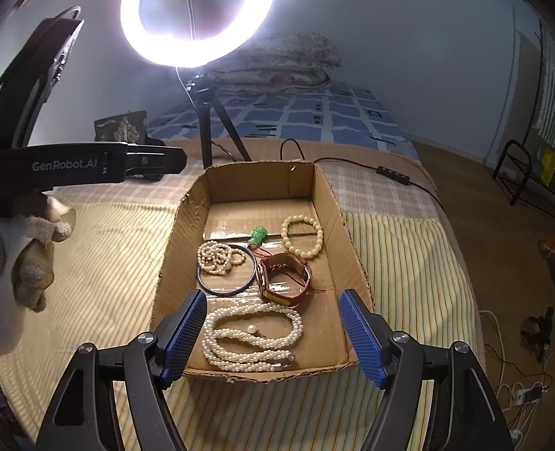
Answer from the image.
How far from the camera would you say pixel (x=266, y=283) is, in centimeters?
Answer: Estimated at 21.5 centimeters.
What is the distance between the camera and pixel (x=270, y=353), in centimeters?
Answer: It's 17.9 centimeters away.
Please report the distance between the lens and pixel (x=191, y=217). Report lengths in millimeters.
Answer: Estimated at 269 millimeters.
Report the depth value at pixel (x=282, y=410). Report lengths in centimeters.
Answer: Around 14.9 centimeters.
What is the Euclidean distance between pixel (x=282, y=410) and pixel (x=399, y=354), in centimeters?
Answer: 14.6 centimeters or so.
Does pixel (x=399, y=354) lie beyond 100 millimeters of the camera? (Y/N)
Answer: N
